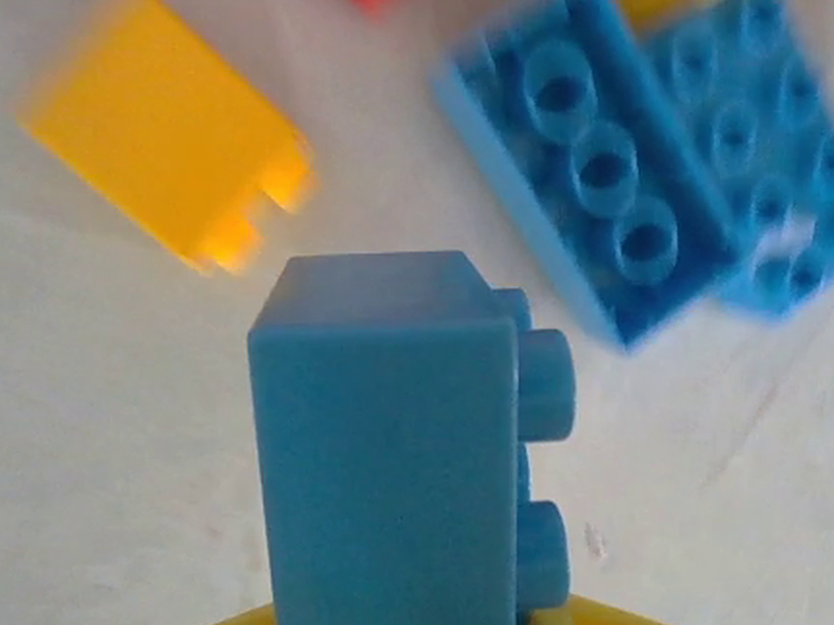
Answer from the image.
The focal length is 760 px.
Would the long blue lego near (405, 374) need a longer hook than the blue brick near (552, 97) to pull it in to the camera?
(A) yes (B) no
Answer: B
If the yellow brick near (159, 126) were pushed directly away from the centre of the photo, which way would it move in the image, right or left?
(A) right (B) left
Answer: B
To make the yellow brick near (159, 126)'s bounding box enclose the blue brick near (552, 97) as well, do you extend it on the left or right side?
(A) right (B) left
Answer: A
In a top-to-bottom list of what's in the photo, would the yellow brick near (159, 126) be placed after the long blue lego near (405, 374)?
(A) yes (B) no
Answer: B
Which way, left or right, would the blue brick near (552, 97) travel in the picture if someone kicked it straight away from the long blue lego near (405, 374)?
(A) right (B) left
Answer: A
